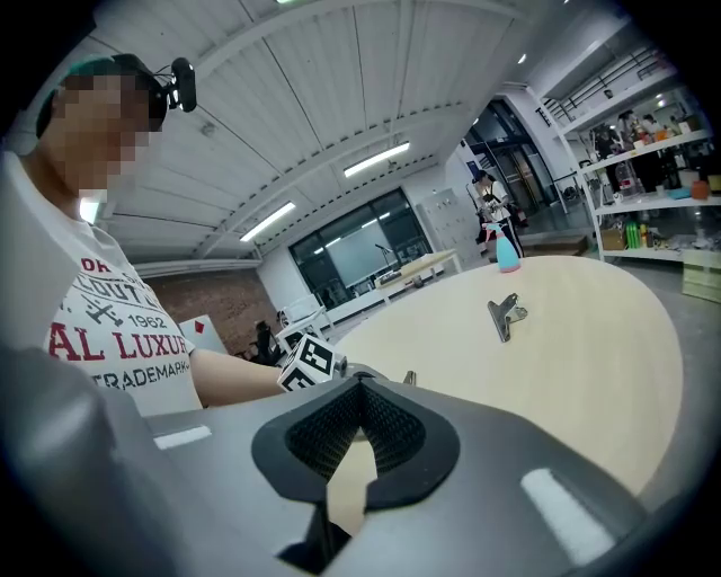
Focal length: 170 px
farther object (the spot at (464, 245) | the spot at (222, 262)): The spot at (464, 245).
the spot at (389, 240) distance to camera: 4.4 m.
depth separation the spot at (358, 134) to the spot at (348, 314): 2.7 m.
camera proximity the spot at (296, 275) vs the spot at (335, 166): The spot at (335, 166).
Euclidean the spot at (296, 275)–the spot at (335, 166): 2.9 m.
